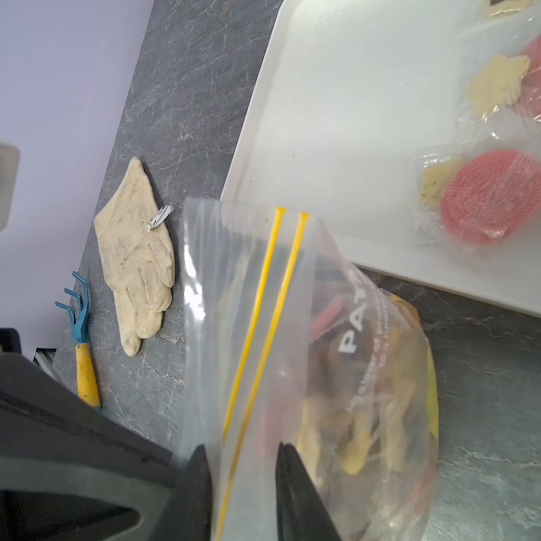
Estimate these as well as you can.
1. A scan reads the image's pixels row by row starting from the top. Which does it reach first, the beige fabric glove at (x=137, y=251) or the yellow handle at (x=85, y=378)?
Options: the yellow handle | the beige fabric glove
the beige fabric glove
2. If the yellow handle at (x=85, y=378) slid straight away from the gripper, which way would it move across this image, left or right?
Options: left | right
left
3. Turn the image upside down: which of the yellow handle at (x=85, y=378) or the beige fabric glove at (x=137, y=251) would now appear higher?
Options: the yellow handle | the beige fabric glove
the yellow handle
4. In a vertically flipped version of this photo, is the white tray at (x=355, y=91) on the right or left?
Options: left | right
right
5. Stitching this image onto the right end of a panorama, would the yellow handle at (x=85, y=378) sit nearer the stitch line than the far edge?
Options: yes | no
yes
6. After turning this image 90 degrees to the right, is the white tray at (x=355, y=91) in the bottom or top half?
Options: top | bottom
bottom
